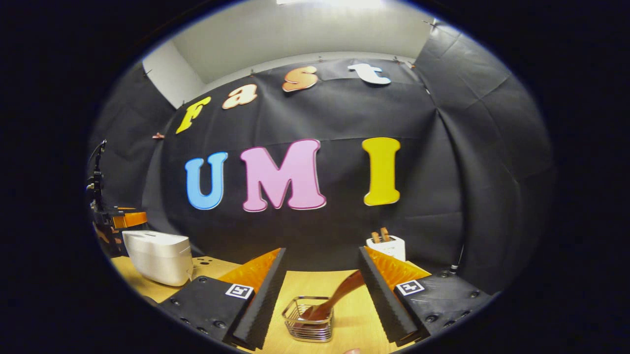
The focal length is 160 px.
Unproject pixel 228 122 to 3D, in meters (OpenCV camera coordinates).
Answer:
(-0.472, -0.363, 0.696)

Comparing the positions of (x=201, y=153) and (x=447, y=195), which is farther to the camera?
(x=201, y=153)

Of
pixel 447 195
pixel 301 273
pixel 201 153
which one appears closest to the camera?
pixel 447 195

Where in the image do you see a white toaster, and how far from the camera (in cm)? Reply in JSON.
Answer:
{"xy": [386, 245], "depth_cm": 42.3}

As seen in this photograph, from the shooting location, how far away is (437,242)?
1.571 feet

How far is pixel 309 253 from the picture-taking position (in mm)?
615

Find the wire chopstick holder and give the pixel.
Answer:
(309, 319)

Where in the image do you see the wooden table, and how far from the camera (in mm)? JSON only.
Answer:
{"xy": [300, 285], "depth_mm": 466}

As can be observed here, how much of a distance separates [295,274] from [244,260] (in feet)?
0.91

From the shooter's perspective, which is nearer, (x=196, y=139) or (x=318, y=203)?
(x=318, y=203)

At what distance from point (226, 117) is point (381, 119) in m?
0.80

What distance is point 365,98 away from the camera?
640mm

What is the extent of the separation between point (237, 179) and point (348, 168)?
477mm

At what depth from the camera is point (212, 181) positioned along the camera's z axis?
0.64 meters

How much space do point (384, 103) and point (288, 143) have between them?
1.649 ft

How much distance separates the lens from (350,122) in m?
0.63

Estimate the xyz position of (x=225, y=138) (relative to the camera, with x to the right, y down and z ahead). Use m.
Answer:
(-0.461, -0.245, 0.674)

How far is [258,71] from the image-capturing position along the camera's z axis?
948 millimetres

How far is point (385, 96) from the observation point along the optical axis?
62.5 cm

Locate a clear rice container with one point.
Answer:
[157,259]

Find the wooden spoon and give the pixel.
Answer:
(339, 295)

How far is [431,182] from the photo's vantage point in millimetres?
528
